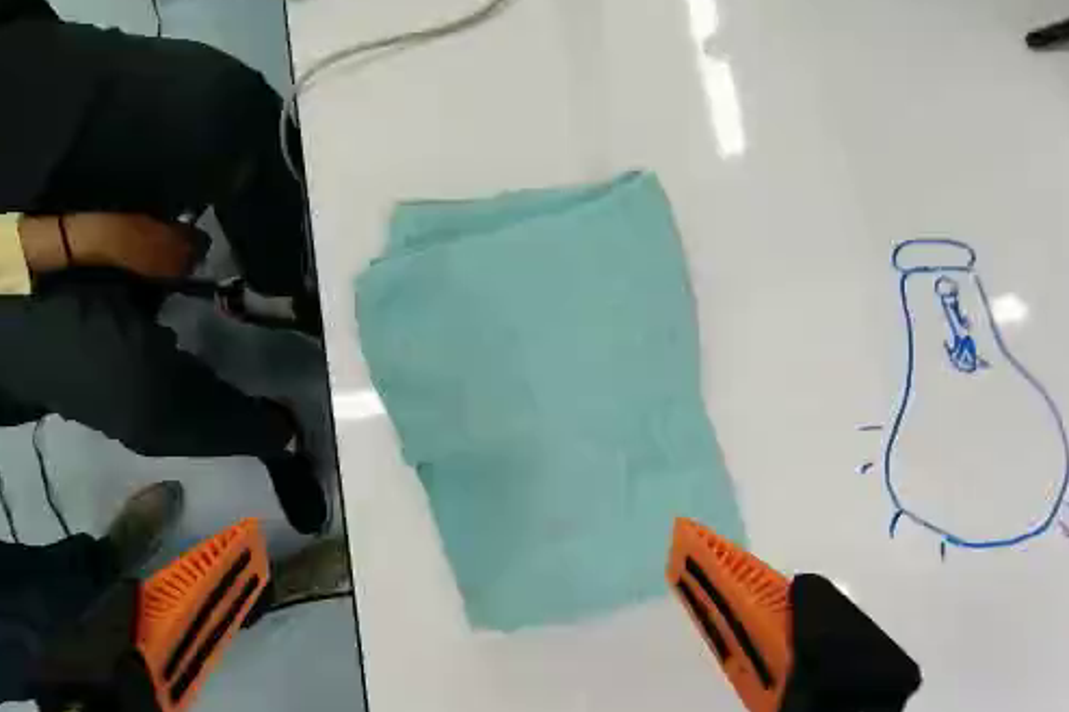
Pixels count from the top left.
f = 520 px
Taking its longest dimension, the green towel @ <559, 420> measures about 242 mm.
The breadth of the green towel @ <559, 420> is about 171 mm.
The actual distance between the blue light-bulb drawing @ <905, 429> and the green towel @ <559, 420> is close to 183 mm.
